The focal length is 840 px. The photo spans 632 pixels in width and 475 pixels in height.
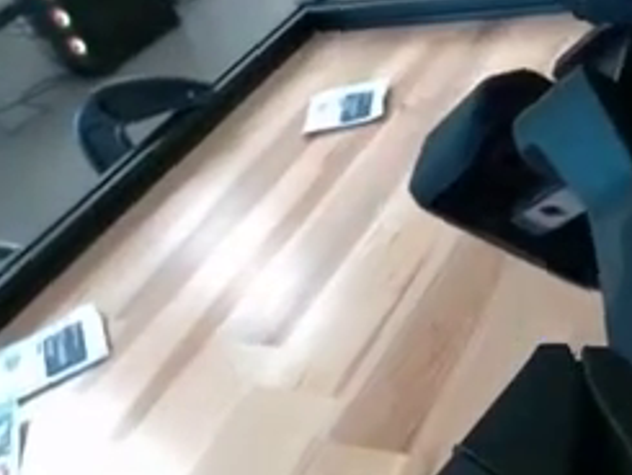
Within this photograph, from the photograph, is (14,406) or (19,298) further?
(19,298)

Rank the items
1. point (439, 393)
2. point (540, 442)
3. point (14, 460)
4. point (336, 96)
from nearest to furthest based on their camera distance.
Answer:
point (540, 442) < point (439, 393) < point (14, 460) < point (336, 96)

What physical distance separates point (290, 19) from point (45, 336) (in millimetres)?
355

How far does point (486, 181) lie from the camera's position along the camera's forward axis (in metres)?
0.190

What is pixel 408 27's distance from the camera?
66.7 cm

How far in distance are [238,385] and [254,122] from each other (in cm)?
27.6

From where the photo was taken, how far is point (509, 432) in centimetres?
7.7

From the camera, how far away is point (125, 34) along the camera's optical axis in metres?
3.596

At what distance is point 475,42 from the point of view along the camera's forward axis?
1.966 feet

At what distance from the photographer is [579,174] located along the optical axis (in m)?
0.138

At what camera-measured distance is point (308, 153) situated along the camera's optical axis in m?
0.548

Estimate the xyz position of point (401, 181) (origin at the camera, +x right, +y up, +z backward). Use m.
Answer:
(0.049, 0.032, -0.478)

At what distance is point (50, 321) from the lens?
493 millimetres

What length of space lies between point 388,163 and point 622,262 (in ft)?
1.255

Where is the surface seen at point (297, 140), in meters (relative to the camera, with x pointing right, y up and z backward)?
(-0.009, 0.064, -0.572)

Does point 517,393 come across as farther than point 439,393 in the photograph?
No

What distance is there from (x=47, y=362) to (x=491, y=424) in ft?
1.343

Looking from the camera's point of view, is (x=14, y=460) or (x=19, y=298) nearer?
(x=14, y=460)

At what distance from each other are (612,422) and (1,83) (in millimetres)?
4138

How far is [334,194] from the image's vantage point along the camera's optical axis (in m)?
0.495

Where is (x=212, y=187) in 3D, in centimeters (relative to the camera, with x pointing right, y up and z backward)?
(-6.1, 3.2, -55.7)

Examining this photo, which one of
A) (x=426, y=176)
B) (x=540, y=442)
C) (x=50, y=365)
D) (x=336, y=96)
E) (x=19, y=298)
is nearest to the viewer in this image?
(x=540, y=442)

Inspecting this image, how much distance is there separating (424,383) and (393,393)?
0.044ft
